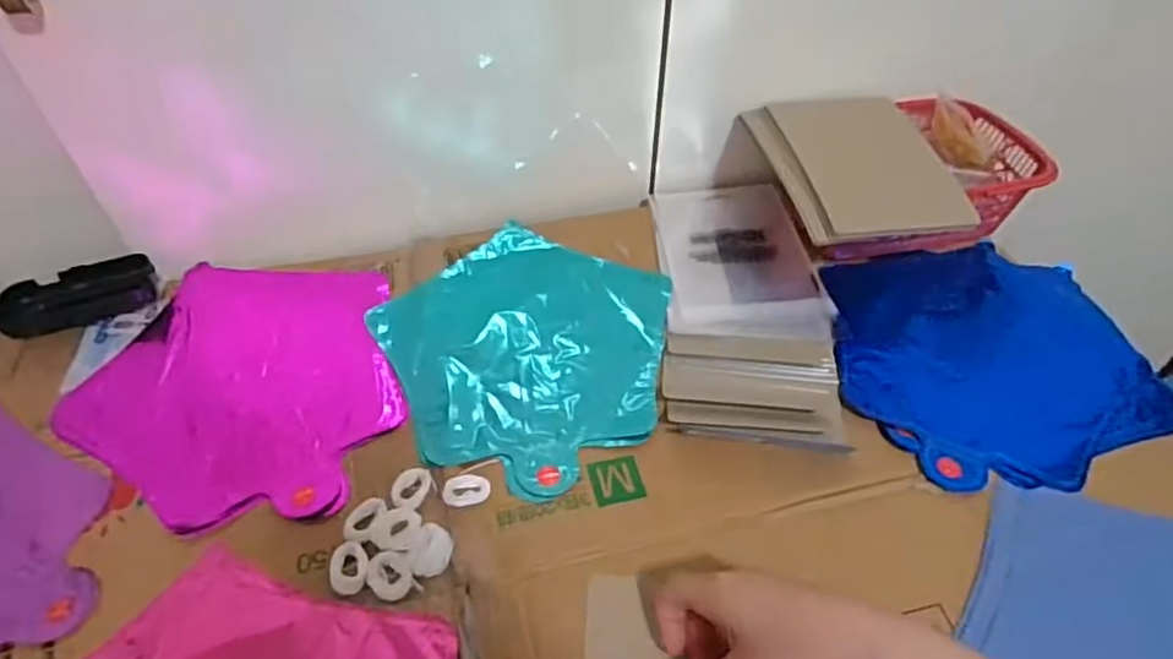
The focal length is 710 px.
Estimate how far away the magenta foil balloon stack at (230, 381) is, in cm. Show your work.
Edge pixels: (53, 409), (407, 407)
Physical size ≈ 26.5 cm
Size in pixels = √((407 - 53)² + (409 - 407)²) = 354 px
Distance from the camera = focal length · physical size / size in pixels = 710 · 26.5 / 354 = 53.1 cm
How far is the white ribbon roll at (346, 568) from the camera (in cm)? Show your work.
Edge pixels: (349, 540), (349, 596)
Physical size ≈ 3.3 cm
Size in pixels = 596 - 540 = 56 px
Distance from the camera = focal length · physical size / size in pixels = 710 · 3.3 / 56 = 41.8 cm
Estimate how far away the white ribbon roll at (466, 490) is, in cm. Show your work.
Edge pixels: (441, 495), (491, 486)
Physical size ≈ 3.3 cm
Size in pixels = √((491 - 441)² + (495 - 486)²) = 51 px
Distance from the camera = focal length · physical size / size in pixels = 710 · 3.3 / 51 = 45.9 cm
